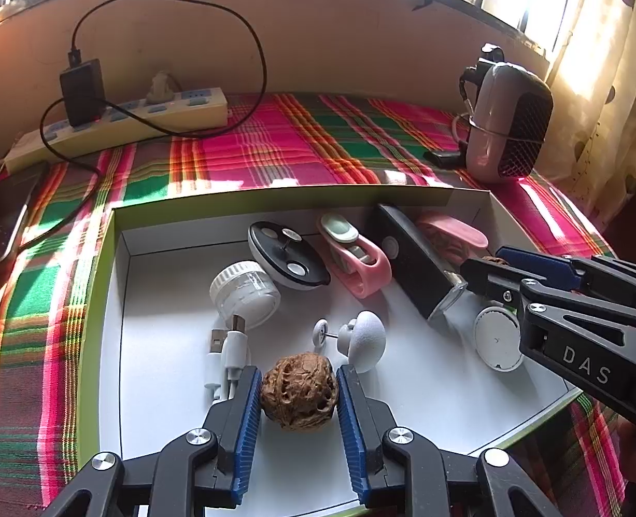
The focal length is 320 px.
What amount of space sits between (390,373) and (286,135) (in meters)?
0.248

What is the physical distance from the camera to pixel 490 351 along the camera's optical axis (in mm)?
142

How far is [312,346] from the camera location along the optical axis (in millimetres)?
140

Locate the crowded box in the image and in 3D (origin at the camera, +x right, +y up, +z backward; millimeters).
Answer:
(119, 357), at (-89, -42, -118)

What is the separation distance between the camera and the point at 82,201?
0.646ft

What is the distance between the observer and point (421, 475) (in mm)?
59

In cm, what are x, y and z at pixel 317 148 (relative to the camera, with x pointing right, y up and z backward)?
(0.1, 10.4, -28.7)

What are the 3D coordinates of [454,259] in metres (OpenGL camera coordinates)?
(0.084, 0.001, -0.185)

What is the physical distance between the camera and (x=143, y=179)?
0.218m

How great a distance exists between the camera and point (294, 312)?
0.498ft

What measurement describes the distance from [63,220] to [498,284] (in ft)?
0.911

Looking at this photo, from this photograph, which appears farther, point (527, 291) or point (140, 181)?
point (140, 181)

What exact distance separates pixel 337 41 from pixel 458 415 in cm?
45.8

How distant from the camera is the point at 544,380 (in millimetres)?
143

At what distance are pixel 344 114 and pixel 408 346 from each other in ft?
1.032

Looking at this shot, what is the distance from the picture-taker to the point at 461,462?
0.067 meters

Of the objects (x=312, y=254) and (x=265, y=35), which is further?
(x=265, y=35)

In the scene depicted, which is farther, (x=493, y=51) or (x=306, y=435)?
(x=493, y=51)
